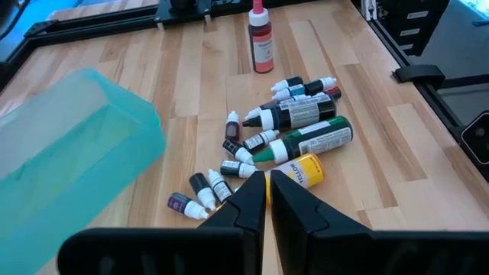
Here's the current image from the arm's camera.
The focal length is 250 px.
1. Which side of the yellow bottle at (302,169) are the jaws on in the picture, left or right?
Left
2. If the gripper's fingertips can travel only 500 mm, is the red bottle at (260,25) out of reach? Reply YES or NO.
NO
